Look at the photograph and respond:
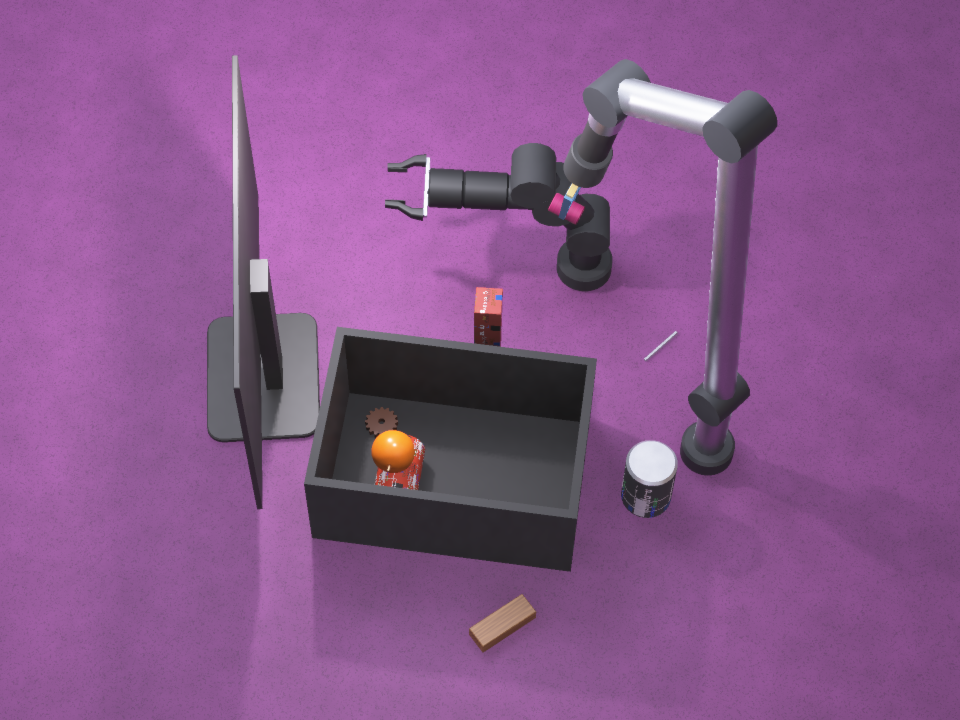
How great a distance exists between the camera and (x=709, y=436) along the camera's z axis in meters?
2.837

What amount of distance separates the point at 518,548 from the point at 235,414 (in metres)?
0.490

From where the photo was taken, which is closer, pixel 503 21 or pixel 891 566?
pixel 891 566

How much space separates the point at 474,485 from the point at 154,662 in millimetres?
530

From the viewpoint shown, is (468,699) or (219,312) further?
(219,312)

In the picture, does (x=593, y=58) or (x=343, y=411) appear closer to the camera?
(x=343, y=411)

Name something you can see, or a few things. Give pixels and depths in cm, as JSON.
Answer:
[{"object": "can", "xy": [649, 478], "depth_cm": 278.0}, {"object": "cylinder", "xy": [572, 211], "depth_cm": 275.4}]

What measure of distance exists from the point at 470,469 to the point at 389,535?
17.8 centimetres

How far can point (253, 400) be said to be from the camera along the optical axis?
2.703 m

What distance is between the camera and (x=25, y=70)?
3298 mm

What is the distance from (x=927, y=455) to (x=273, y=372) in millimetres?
988

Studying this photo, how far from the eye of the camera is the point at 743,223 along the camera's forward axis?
243.1 cm

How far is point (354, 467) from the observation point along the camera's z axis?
2906 millimetres

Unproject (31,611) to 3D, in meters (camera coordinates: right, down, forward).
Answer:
(-0.639, 0.358, 2.784)

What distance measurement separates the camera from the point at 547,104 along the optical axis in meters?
3.270

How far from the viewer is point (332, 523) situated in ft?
9.178

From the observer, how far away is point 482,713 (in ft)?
8.892

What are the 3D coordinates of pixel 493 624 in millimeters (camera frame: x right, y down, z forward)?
(19, 373, 2754)
